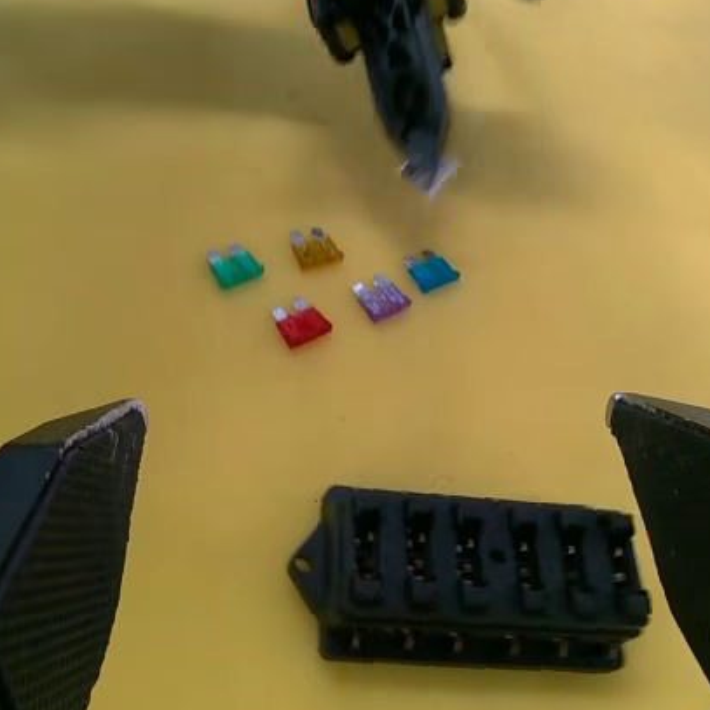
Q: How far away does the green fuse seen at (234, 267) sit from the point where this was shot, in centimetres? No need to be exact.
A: I'd estimate 26 cm.
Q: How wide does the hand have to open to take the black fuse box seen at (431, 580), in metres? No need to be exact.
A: About 0.05 m.
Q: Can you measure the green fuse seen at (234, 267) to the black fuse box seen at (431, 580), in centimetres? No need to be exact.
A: Estimated: 14 cm.
